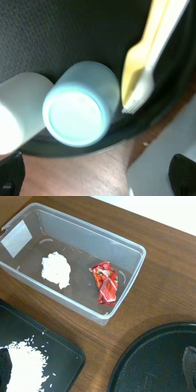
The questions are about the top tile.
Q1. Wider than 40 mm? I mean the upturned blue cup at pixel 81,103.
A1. yes

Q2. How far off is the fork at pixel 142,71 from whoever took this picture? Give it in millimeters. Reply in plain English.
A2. The fork at pixel 142,71 sits 201 mm from the camera.

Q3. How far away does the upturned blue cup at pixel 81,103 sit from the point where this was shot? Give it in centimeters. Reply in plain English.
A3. The upturned blue cup at pixel 81,103 appears at a camera distance of 13.9 cm.

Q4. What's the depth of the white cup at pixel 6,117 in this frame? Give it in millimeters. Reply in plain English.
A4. The white cup at pixel 6,117 sits 150 mm from the camera.

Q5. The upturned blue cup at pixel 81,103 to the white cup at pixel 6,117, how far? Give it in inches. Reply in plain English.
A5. Taking depth into account, the upturned blue cup at pixel 81,103 and the white cup at pixel 6,117 are 2.6 in apart.

